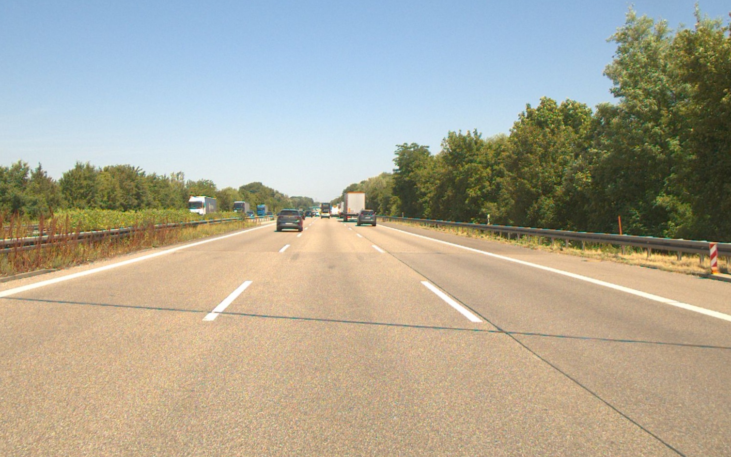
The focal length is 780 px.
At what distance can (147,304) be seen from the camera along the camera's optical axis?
12.1 meters

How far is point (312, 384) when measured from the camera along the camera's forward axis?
6.80 metres

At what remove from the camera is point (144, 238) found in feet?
101

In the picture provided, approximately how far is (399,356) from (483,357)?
86 centimetres

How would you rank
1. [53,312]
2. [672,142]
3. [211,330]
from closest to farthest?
[211,330] → [53,312] → [672,142]

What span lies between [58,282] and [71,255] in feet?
16.5

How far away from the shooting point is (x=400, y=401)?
20.4 ft

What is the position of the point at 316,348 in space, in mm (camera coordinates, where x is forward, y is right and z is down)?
(8454, -534, 1230)

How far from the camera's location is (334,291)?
14.5 m

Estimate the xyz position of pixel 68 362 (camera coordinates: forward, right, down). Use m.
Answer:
(7.44, -2.84, 1.23)

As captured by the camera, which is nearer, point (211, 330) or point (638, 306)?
point (211, 330)

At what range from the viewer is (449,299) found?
13167mm

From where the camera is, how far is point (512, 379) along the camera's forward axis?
705 cm

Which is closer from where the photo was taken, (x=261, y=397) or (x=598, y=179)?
(x=261, y=397)

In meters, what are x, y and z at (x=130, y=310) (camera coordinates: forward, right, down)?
(11.33, -3.43, 1.14)

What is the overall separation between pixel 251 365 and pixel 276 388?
1.01m

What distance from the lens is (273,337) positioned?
9.19m

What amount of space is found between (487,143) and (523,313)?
68.1 m

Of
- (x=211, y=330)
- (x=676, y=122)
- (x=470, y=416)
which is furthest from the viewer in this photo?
(x=676, y=122)

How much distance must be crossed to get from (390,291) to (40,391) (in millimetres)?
8625

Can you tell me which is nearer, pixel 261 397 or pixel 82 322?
pixel 261 397

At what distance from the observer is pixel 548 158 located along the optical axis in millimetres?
48455

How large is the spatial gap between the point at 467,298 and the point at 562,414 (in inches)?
291
